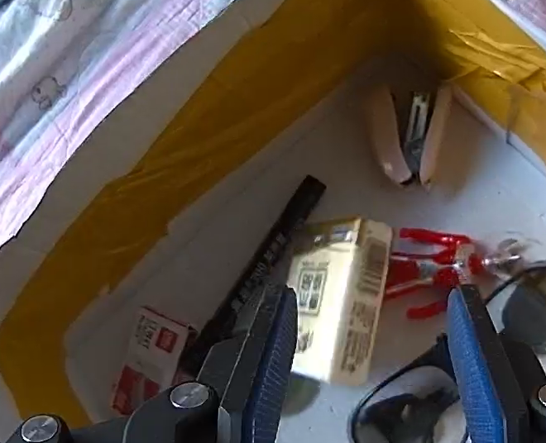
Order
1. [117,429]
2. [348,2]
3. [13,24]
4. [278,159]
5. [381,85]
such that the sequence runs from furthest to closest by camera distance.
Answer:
[13,24]
[278,159]
[381,85]
[348,2]
[117,429]

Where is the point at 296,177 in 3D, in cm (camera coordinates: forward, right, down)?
(29.9, 1.4, -2.6)

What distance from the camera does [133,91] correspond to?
0.687 ft

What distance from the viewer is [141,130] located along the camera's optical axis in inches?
9.00

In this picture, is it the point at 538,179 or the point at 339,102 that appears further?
the point at 339,102

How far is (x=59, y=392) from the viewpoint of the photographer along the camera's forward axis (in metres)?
0.291

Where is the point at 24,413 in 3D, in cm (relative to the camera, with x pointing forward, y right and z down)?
(24.9, -14.3, 10.9)

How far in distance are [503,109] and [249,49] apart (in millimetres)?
128

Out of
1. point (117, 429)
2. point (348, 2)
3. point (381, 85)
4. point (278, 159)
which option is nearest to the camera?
point (117, 429)

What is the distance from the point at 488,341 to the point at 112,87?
35.9 centimetres

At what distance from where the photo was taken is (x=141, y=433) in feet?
0.245

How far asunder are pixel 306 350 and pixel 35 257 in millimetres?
143

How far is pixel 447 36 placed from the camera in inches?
8.60

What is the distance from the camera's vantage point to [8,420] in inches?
9.23

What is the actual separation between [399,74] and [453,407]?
18.7 cm

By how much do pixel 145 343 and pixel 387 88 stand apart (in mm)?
207

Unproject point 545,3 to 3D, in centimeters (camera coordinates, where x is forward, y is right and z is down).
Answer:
(27.4, 17.4, -14.1)

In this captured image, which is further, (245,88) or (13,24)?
(13,24)

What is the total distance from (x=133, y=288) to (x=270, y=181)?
4.31 inches

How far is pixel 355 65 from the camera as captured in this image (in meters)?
0.282

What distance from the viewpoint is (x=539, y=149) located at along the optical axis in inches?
9.16

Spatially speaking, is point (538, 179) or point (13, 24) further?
point (13, 24)

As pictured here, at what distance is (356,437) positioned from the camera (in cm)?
24.9
